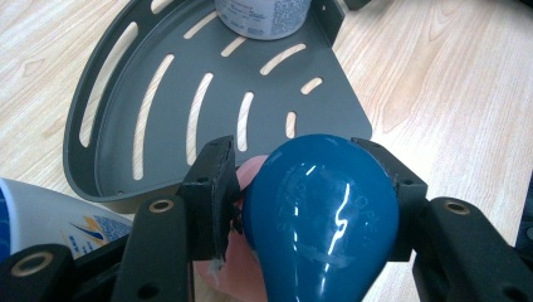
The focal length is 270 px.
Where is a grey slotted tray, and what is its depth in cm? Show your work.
Position in the image: (98, 170)
Opposite edges: (68, 117), (331, 51)
Apparent size = sqrt((331 - 68)^2 + (117 - 51)^2) = 271 px
True size ≈ 22.1 cm
Distance from the camera = focal length * true size / apparent size = 270 * 22.1 / 271 = 22.0 cm
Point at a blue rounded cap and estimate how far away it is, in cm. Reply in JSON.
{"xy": [321, 210], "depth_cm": 7.1}
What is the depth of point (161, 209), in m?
0.07
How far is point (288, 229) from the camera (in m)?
0.07
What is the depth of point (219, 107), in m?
0.23
